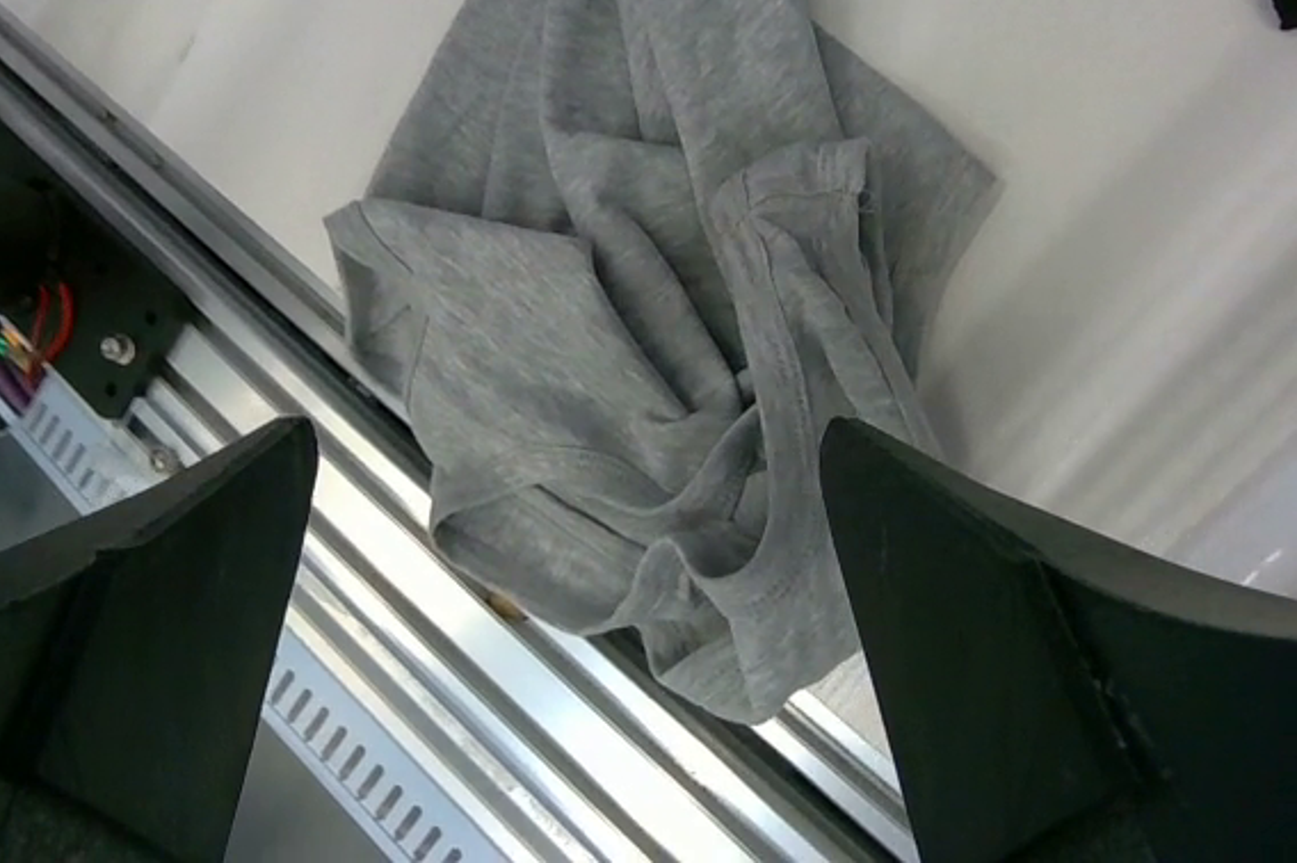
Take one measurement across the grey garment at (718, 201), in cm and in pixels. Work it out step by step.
True size ≈ 21.2 cm
Edges: (441, 50), (926, 314)
Size in the image = sqrt((926 - 441)^2 + (314 - 50)^2) = 552 px
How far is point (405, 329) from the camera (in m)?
0.362
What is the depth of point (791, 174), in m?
0.277
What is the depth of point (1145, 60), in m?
0.274
